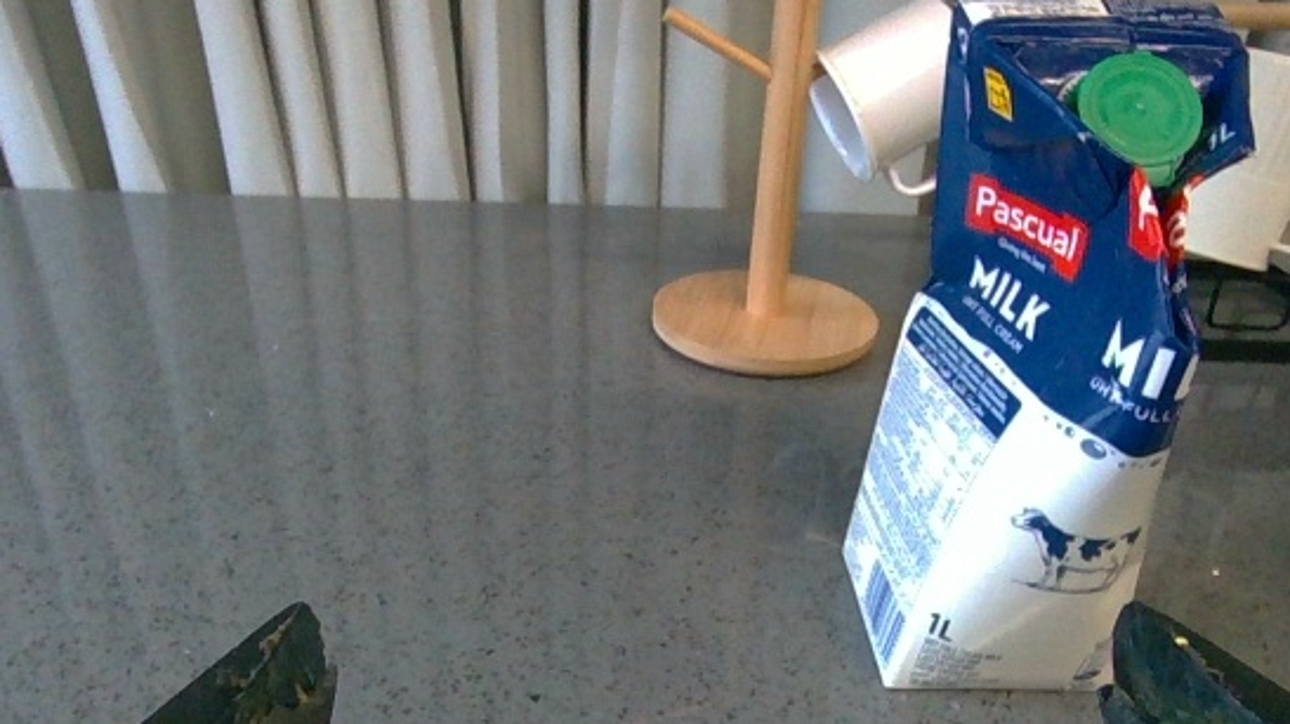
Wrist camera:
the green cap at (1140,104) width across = 29 mm.
